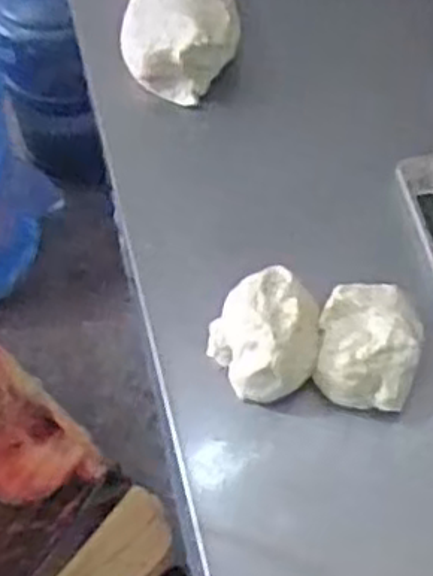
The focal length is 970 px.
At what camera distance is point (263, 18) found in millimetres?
981

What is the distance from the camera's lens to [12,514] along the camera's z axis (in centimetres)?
32.8

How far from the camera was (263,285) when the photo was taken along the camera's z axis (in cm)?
56.6

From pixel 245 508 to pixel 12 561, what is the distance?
211 mm

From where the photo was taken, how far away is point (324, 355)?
0.544 m

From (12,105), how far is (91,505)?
1.281 meters

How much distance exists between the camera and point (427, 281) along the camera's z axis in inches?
23.94

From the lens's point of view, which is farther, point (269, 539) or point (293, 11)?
point (293, 11)

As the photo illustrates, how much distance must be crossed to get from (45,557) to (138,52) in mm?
452

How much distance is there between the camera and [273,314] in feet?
1.824

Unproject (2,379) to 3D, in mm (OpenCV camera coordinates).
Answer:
(-78, 34, 353)

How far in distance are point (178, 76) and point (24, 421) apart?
1.283 ft

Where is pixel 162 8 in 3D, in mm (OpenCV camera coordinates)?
(-39, -202, 705)

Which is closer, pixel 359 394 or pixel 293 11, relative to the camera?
pixel 359 394

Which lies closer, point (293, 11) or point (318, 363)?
point (318, 363)

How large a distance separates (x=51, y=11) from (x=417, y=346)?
1.013m

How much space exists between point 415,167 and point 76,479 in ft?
1.244

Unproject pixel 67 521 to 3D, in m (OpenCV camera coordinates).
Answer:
(-0.051, 0.080, 0.331)

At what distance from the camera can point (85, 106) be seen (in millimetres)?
1467

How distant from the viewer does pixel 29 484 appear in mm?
334

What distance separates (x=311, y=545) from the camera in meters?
0.502
